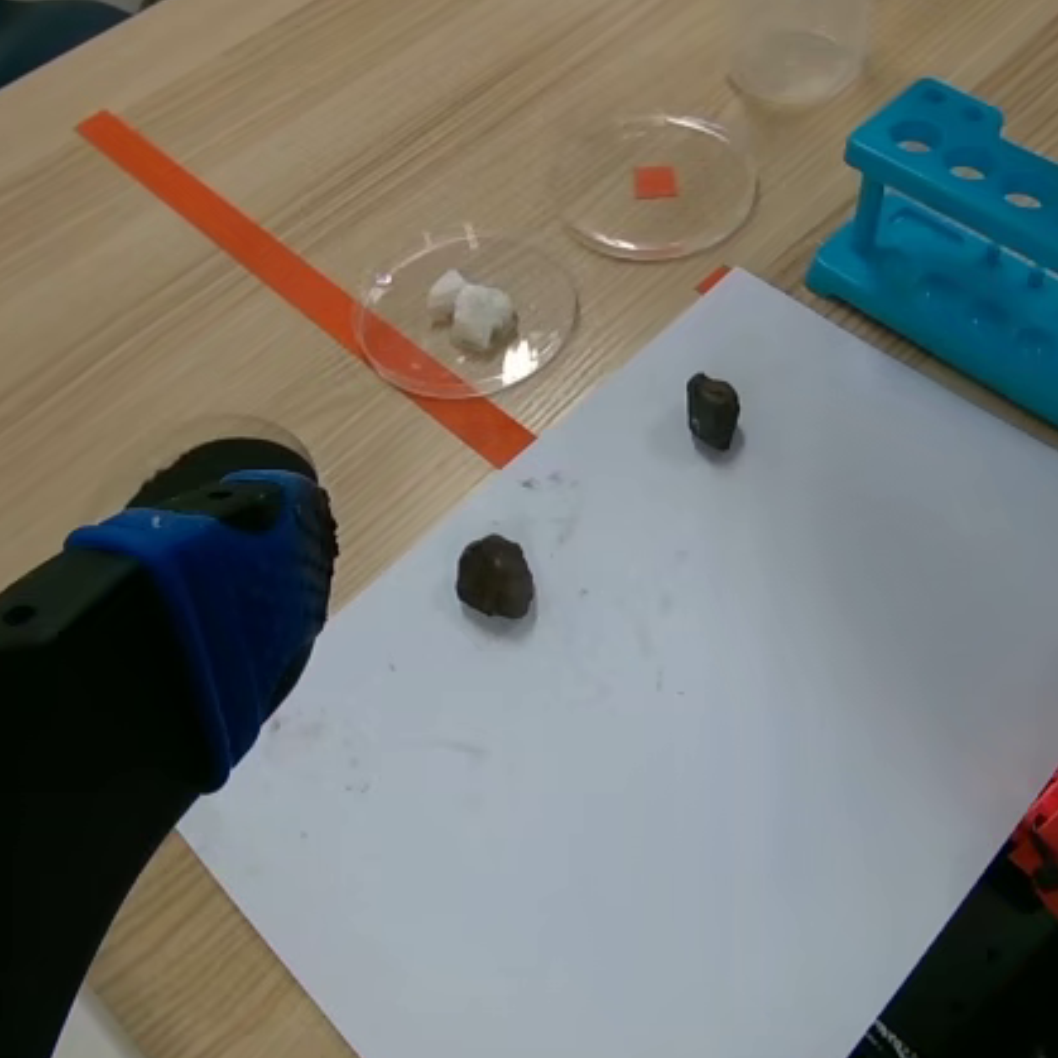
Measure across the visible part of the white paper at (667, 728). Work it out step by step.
Physical span ≈ 20.9 cm
Opposite edges: (420, 543), (937, 931)
Span in the image = √((937 − 420)² + (931 − 543)²) = 646 px
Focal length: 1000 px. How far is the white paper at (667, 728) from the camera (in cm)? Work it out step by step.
Depth = focal length × physical span ÷ span in the image = 1000 × 20.9 ÷ 646 = 32.4 cm
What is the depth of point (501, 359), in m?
0.400
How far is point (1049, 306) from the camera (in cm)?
37.7
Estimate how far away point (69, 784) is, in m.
0.078
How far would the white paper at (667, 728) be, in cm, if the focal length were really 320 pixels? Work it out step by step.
Depth = focal length × physical span ÷ span in the image = 320 × 20.9 ÷ 646 = 10.4 cm
